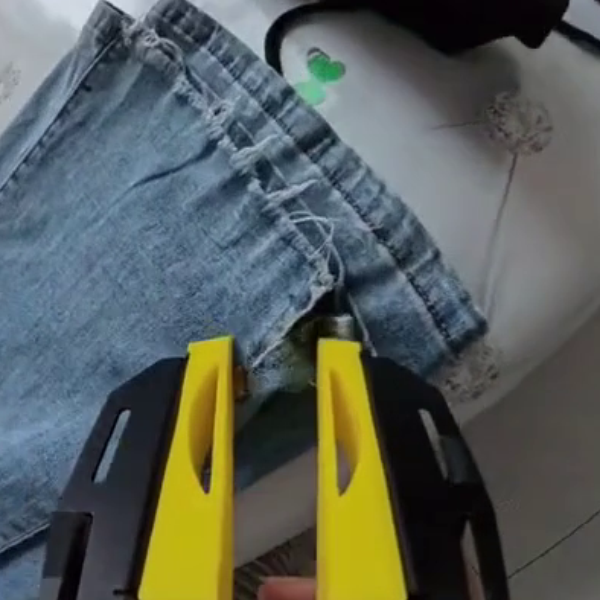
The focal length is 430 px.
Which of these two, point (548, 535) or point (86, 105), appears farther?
point (548, 535)

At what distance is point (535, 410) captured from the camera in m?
0.943

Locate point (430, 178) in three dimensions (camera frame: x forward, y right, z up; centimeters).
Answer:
(19.9, 6.3, 5.9)

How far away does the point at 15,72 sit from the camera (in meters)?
0.277

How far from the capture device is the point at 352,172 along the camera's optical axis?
0.198 metres

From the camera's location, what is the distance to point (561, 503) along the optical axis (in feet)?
2.953

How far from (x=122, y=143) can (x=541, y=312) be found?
240 millimetres

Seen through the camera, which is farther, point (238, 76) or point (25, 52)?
point (25, 52)

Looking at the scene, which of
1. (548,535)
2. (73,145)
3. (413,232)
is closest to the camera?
(413,232)

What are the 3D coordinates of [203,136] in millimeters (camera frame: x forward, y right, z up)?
(214, -49, 87)

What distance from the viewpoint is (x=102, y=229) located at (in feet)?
0.714

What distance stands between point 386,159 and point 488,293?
0.263ft

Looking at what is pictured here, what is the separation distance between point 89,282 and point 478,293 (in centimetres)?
19.8

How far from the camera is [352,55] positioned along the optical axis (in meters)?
0.217

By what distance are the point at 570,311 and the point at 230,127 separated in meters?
0.195

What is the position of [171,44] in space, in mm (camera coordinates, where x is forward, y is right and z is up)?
(224, -72, 153)

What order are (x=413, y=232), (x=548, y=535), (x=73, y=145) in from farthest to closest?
1. (x=548, y=535)
2. (x=73, y=145)
3. (x=413, y=232)

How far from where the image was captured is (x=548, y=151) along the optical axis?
190 mm

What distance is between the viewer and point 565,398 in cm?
93.0

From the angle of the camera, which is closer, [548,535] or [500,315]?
[500,315]

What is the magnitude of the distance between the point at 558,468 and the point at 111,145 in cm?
113.8

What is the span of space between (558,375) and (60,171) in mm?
1085

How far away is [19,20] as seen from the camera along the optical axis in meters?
0.291
